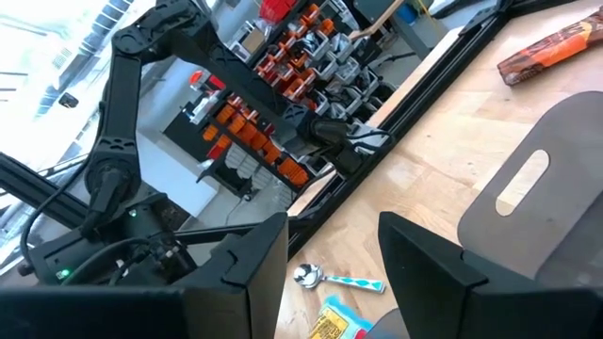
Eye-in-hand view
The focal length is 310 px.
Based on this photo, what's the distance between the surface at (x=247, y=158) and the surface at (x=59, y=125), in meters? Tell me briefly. Straight line: 2.88 m.
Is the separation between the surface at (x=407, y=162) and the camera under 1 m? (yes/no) Yes.
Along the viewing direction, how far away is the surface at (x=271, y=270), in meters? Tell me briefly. Somewhere near 0.08 m.
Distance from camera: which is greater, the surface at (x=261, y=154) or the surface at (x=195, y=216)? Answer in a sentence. The surface at (x=195, y=216) is more distant.
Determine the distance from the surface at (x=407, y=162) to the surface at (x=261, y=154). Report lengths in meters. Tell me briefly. ~2.22 m
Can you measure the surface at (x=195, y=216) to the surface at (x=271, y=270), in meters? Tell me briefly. About 5.05 m, straight-line.
